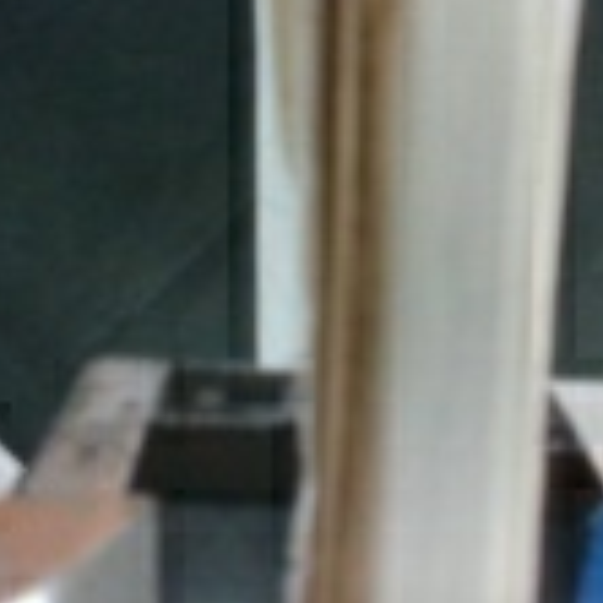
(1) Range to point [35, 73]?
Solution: I'd estimate 59.2 centimeters.
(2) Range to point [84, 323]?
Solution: I'd estimate 65.7 centimeters.
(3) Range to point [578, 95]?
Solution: I'd estimate 52.0 centimeters.
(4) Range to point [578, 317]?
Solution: I'd estimate 57.7 centimeters.
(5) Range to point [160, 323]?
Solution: I'd estimate 64.0 centimeters.
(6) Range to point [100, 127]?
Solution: I'd estimate 59.2 centimeters.
